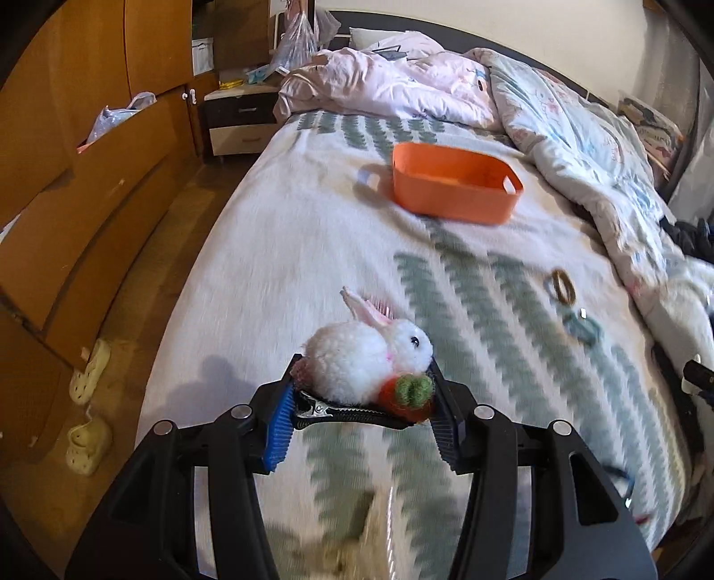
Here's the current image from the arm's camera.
- nightstand pixel: (237, 121)
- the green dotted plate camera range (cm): not in frame
- camera range to the orange basket (cm): 33
- the spot at (211, 377) distance from lens (cm): 21
- front-most of the spot at (251, 340), the white fluffy bunny hair clip: white fluffy bunny hair clip
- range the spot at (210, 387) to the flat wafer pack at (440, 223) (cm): flat wafer pack not found
- the spot at (219, 268) z-depth (cm): 30
